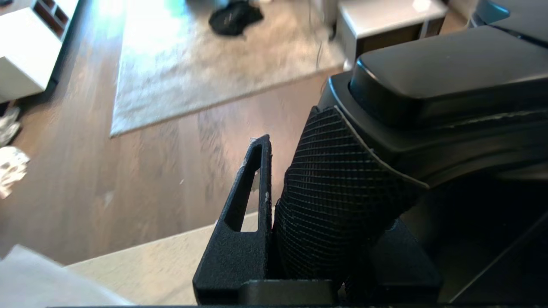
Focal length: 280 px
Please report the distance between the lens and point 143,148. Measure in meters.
roughly 1.686m

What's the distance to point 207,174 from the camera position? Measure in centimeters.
roughly 152.5cm

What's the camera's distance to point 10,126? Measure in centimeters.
roughly 197.4cm

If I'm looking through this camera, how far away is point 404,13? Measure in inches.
roughly 58.7in

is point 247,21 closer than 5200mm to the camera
yes

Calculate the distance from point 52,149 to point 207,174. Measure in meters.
roughly 1.139m

